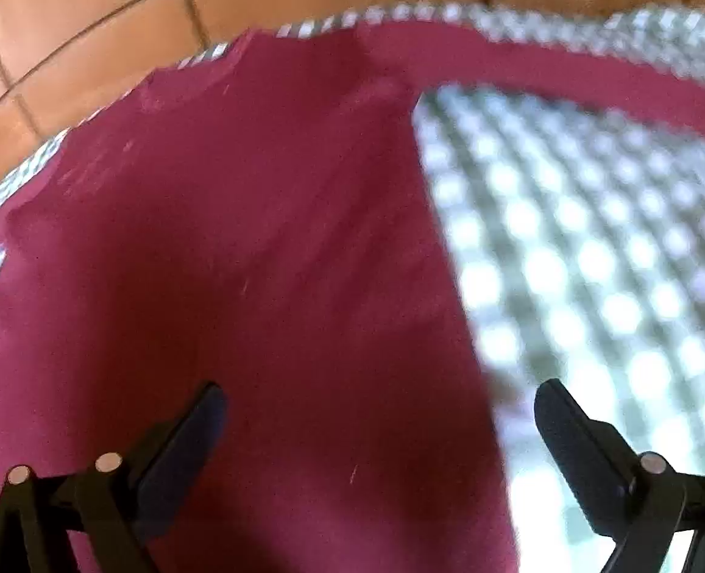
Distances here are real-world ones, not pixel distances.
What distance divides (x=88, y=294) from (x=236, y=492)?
169mm

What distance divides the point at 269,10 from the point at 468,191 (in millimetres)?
455

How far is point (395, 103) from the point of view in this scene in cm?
24.2

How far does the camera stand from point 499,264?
0.16 m

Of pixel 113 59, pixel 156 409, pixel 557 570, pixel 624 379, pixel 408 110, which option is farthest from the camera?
pixel 113 59

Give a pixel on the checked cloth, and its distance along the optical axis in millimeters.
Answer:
[654, 263], 144 millimeters

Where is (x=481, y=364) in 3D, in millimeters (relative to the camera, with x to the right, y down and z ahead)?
(50, 30, 138)

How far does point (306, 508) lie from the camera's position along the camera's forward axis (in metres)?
0.12

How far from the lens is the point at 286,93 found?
10.69 inches

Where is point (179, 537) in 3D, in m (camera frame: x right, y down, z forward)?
(-0.075, 0.105, 0.120)

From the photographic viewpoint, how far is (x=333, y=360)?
0.15 m

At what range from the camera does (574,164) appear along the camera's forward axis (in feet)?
0.64

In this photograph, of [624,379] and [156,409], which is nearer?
[624,379]

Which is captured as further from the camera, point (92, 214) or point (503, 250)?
point (92, 214)

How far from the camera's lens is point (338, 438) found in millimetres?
134

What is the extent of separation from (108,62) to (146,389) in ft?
1.94

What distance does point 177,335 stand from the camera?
17.6 centimetres

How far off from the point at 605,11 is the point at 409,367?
65.8 cm
